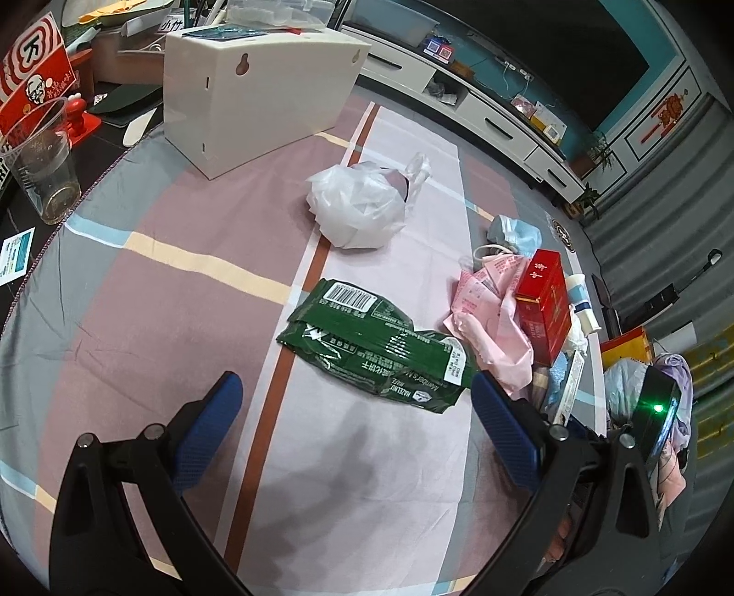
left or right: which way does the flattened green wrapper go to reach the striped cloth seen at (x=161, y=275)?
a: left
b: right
a: left
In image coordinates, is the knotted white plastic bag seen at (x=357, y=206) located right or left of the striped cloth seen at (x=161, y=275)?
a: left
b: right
b: right
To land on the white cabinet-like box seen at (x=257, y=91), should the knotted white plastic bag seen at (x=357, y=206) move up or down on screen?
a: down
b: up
b: up
